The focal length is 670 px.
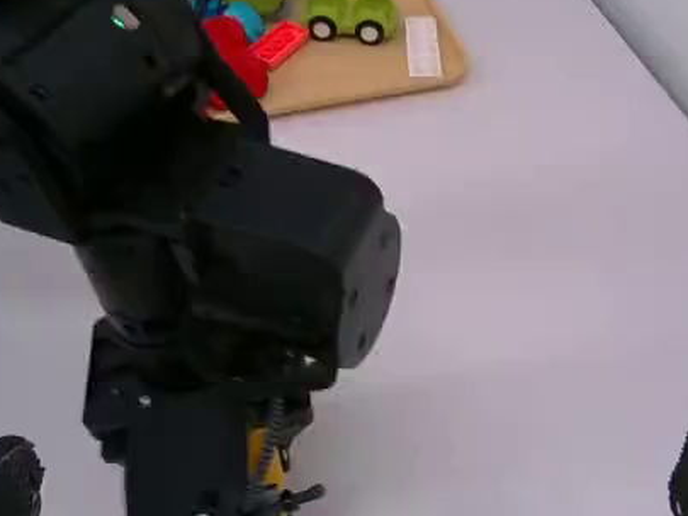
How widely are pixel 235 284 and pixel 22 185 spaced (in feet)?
0.23

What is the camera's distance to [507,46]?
26.18 inches

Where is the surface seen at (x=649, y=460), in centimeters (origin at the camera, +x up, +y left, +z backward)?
(-12.6, -19.0, -41.5)

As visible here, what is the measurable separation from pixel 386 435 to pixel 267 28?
444 millimetres

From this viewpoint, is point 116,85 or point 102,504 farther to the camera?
point 102,504

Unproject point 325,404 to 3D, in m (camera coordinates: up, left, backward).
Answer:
(-0.096, 0.012, -0.440)

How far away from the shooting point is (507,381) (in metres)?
0.45

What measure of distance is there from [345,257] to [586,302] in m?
0.34

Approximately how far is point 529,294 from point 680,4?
35.2 centimetres

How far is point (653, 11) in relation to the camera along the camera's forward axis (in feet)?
2.16

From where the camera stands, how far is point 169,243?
223 mm

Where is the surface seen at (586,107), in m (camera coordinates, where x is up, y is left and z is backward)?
(0.140, -0.226, -0.609)

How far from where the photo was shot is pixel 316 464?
418mm

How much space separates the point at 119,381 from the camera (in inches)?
12.03

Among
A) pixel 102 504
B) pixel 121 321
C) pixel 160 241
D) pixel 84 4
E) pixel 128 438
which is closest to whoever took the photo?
pixel 84 4

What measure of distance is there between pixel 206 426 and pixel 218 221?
0.12 m

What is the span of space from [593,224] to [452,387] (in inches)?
7.41

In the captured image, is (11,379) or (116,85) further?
(11,379)

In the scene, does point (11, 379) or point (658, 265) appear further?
point (658, 265)

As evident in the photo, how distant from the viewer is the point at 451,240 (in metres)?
0.52

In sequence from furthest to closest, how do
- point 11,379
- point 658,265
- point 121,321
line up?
point 658,265 > point 11,379 > point 121,321

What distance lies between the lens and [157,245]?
0.750ft

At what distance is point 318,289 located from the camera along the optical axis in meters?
0.20
